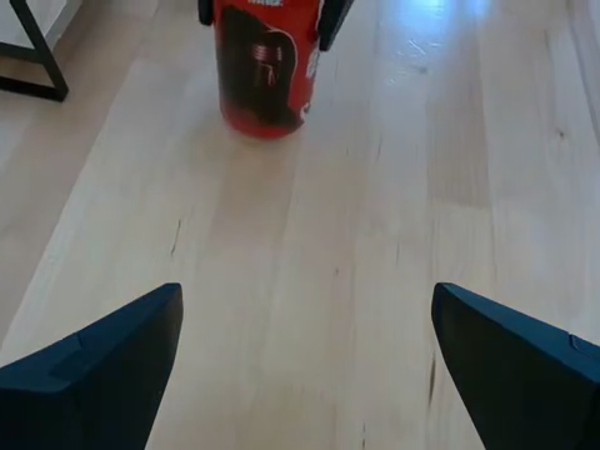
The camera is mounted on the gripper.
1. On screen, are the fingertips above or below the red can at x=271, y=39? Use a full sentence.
In the camera image, the fingertips are below the red can at x=271, y=39.
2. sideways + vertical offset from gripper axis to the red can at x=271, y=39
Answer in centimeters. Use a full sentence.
The in-plane displacement from the gripper axis to the red can at x=271, y=39 amounts to 0.8 centimeters to the left and 7.7 centimeters up.
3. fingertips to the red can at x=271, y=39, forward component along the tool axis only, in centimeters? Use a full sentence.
For the fingertips to be even with the red can at x=271, y=39, the arm must advance 13.5 centimeters.
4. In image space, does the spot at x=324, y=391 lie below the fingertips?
Yes.
